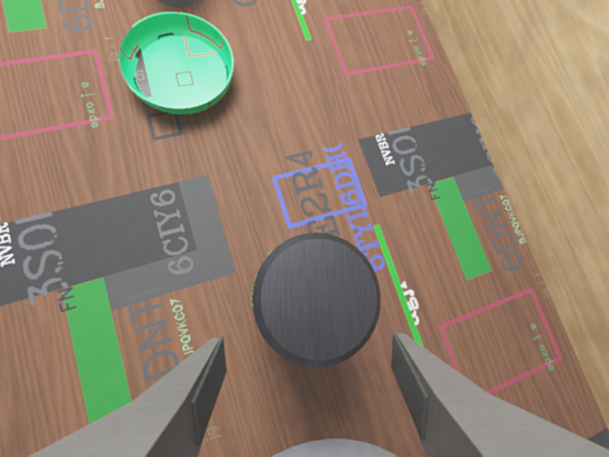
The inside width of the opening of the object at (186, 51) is 9.3 cm.
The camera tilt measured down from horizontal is 75 deg.
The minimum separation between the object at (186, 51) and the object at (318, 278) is 14.6 cm.
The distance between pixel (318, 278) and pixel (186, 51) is 26.5 cm.
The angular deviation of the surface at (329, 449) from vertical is 3 deg.
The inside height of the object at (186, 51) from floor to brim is 1.9 cm.
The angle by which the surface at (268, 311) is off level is 0 deg.
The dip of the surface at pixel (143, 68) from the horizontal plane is 0 deg.
